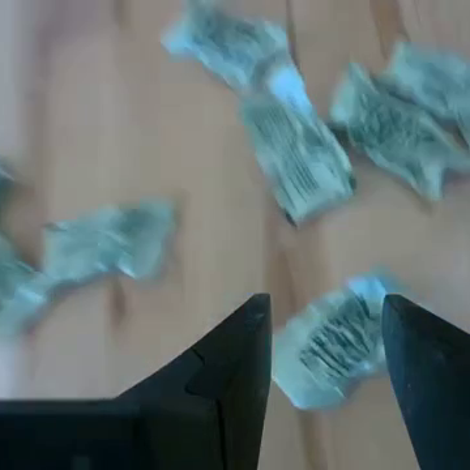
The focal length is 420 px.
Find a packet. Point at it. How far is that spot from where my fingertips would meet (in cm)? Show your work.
Where the fingertips would meet: pixel (329, 312), depth ~ 11.0 cm
Packet: pixel (328, 342), depth ~ 13.7 cm
Ahead = object depth - fingertip depth = 13.7 - 11.0 = 2.7 cm
Right of the fingertips ~ 0.2 cm
Down from the fingertips ~ 1.5 cm
Straight-line distance = sqrt(ahead**2 + right**2 + down**2) = sqrt(2.7**2 + 0.2**2 + 1.5**2) = 3.1 cm
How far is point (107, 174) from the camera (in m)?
0.179
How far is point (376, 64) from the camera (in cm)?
16.4
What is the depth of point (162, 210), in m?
0.168
